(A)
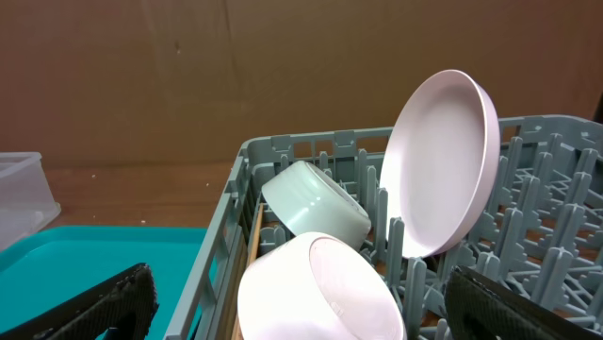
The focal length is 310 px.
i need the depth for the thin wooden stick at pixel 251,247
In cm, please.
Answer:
35.8 cm
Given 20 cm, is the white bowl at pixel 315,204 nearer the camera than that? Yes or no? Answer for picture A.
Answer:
no
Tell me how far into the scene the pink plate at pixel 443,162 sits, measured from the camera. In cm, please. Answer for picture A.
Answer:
30.3 cm
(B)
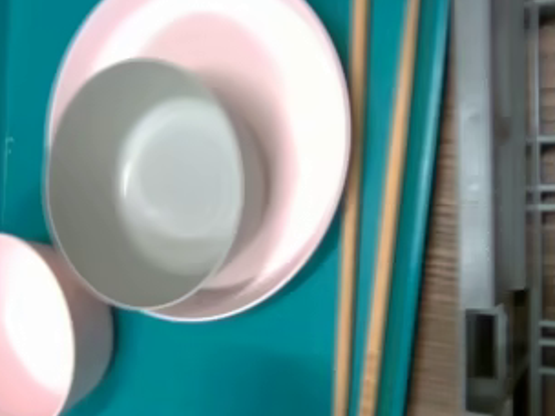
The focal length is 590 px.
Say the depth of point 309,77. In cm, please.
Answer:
28.0 cm
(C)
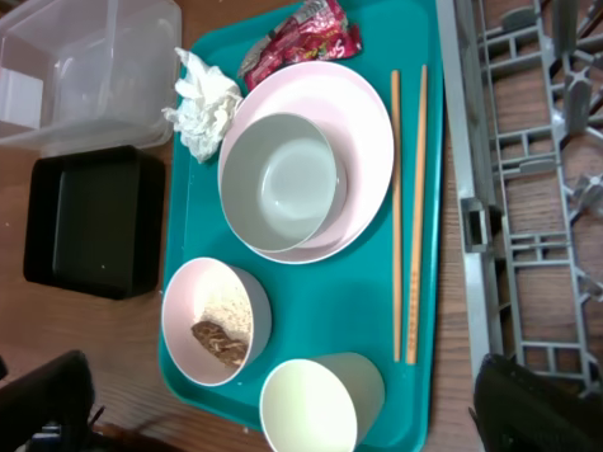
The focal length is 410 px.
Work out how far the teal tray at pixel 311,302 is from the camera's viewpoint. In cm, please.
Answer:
38.1 cm
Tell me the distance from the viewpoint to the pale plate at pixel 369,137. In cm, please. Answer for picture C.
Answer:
35.0 cm
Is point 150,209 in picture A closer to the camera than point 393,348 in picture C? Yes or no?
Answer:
no
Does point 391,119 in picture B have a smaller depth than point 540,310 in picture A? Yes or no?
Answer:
no
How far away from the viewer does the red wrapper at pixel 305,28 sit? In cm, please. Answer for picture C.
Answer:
36.7 cm
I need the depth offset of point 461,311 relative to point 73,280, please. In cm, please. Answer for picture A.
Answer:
-26.8 cm
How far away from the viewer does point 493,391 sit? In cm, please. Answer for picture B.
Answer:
17.5 cm
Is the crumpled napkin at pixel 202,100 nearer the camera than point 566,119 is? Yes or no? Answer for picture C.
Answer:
no
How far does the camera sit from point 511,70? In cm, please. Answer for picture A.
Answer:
52.6 cm
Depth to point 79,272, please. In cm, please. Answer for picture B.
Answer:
29.6 cm
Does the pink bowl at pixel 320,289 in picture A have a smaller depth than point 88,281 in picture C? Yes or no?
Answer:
yes
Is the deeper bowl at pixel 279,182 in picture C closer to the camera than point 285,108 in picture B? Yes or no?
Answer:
no
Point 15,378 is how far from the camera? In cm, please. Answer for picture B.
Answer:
36.4 cm
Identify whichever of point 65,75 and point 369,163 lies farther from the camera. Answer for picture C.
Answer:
point 65,75
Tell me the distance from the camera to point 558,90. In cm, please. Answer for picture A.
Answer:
53.4 cm
